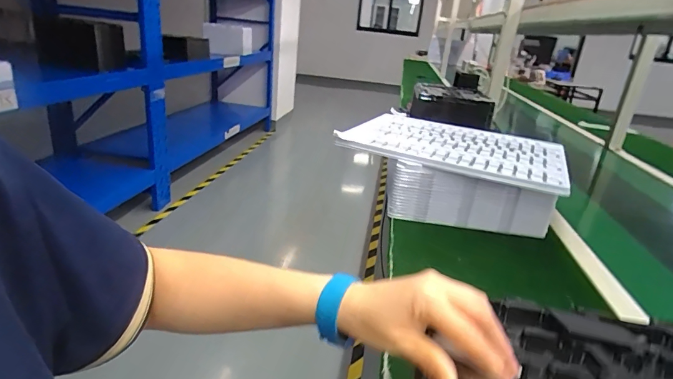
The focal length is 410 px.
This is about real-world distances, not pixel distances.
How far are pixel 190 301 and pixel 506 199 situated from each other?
0.589 meters

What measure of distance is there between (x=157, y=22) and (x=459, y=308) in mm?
2168

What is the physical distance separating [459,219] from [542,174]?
0.159 metres

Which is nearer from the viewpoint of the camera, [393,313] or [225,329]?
[393,313]

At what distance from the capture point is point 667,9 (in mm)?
607

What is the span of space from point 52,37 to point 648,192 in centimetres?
247.3

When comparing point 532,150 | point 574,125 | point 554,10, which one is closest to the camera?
point 532,150

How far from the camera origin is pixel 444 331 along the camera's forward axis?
29.7 centimetres

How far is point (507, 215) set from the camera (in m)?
0.766

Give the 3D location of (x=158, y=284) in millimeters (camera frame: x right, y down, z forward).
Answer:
(-161, 86, 373)

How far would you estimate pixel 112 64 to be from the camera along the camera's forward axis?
6.224 ft

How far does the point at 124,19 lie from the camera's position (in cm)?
211.0

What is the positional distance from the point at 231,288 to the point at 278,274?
4.3 cm

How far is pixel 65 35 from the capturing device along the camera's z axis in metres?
1.911

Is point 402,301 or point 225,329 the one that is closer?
point 402,301

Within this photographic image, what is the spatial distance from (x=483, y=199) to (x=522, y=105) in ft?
6.198

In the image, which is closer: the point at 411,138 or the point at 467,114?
the point at 411,138

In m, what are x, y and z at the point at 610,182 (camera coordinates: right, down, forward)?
(0.884, -0.023, 1.328)

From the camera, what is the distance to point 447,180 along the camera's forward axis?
0.724 metres

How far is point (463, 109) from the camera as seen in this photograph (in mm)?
1173

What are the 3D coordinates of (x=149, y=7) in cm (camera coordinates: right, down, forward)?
(-87.9, -85.5, 193.1)

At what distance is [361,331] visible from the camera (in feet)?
1.064

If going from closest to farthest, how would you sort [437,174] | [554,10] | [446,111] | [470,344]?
1. [470,344]
2. [437,174]
3. [554,10]
4. [446,111]
